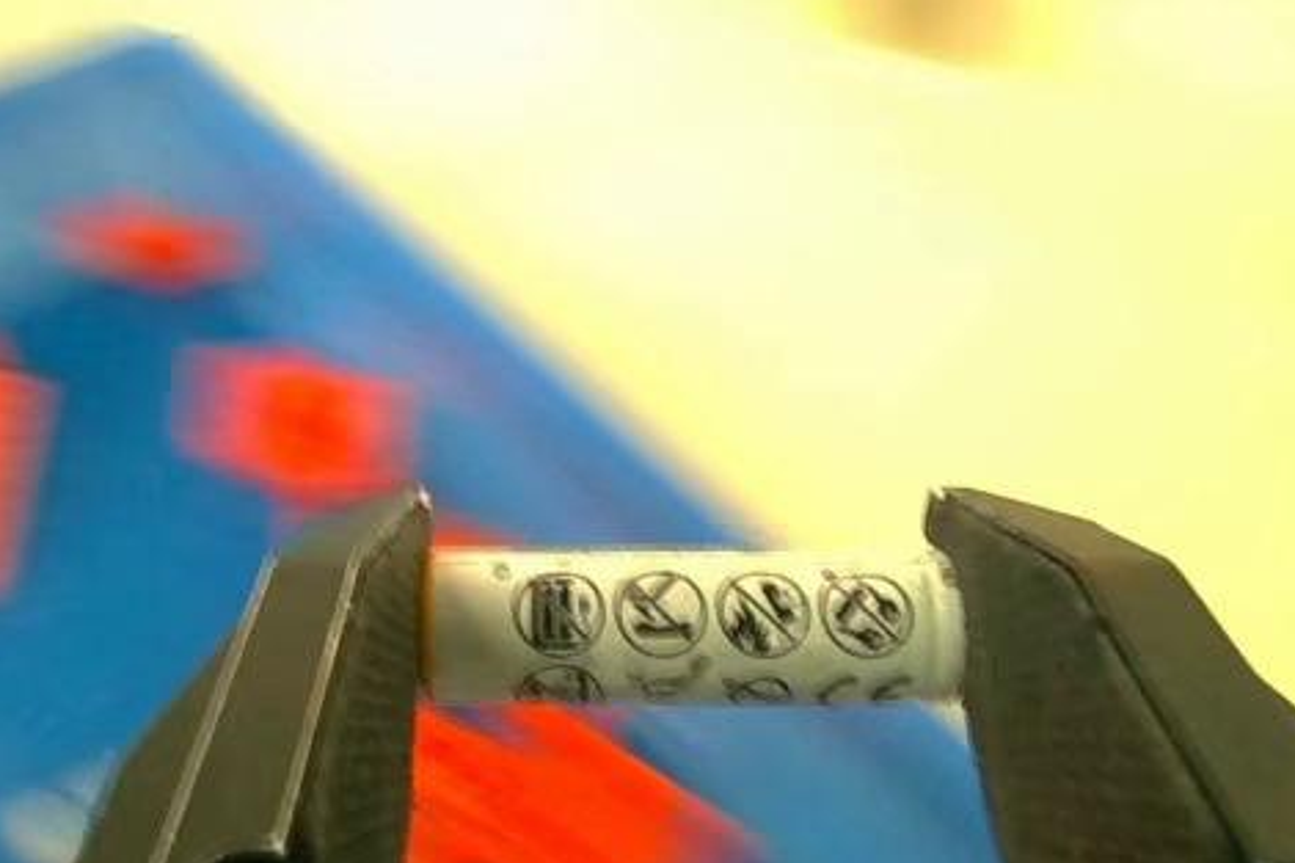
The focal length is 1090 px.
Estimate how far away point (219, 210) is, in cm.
28.6
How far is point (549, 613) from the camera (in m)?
0.09
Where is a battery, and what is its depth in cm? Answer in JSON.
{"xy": [695, 627], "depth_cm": 9.3}
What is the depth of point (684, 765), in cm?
18.8
